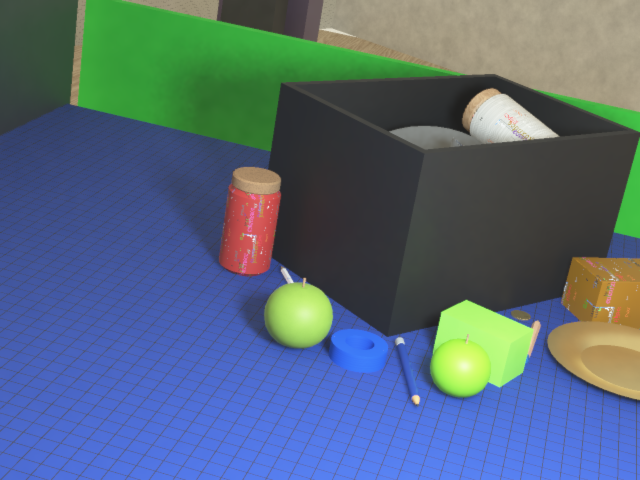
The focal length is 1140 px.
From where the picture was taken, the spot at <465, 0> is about 18 feet away.
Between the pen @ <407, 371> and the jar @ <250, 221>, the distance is 1 foot.
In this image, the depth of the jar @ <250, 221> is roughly 4 feet.
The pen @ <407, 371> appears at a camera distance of 4 feet.
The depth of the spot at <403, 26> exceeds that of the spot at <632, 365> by 14 feet.
